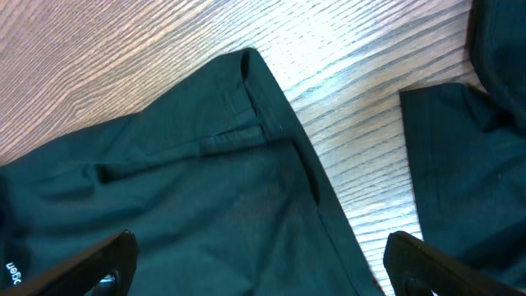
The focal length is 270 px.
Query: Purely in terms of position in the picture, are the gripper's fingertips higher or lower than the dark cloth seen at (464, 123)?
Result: lower
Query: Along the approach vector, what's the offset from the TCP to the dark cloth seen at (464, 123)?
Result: 106 millimetres
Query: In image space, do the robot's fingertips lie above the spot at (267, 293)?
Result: yes
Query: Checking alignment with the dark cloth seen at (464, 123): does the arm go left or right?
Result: right
